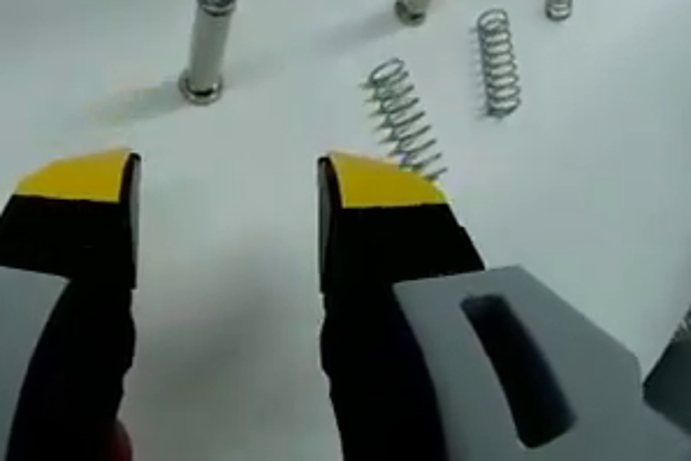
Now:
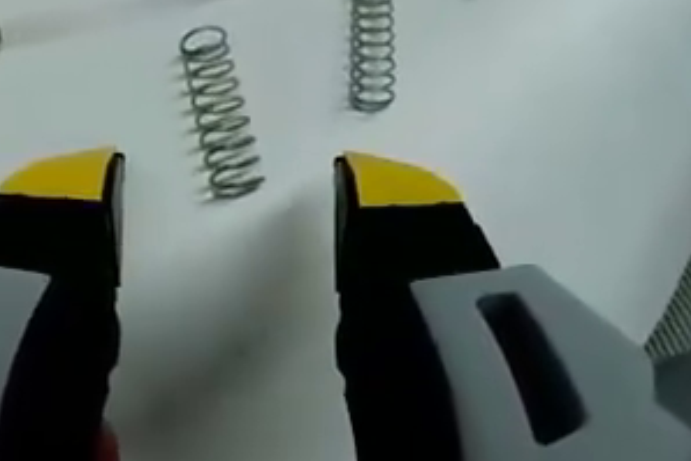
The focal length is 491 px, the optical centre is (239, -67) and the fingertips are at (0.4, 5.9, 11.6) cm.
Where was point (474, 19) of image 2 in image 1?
[561, 43]
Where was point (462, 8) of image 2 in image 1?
[554, 33]
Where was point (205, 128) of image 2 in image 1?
[400, 137]
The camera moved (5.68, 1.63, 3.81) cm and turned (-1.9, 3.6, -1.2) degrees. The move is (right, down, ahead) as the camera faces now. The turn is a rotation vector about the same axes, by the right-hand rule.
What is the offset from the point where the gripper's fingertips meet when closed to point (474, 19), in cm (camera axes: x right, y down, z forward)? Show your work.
Same point in image 1: (561, 43)
Lens distortion: too large to triangulate
Estimated depth ~ 19.1 cm
Right of the camera ~ 10.0 cm
Down from the camera ~ 3.7 cm
Offset = (right, down, depth) - fingertips = (10.0, 3.7, 19.1) - (0.4, 5.9, 11.6) = (9.6, -2.2, 7.5) cm
Would the fingertips close on that exact spot? no
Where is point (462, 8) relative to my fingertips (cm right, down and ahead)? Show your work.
Same point in image 1: (554, 33)
Lens distortion: too large to triangulate
Estimated depth ~ 19.5 cm
Right of the camera ~ 9.6 cm
Down from the camera ~ 3.2 cm
Offset = (right, down, depth) - fingertips = (9.6, 3.2, 19.5) - (0.4, 5.9, 11.6) = (9.2, -2.7, 7.9) cm
Would the fingertips close on that exact spot? no
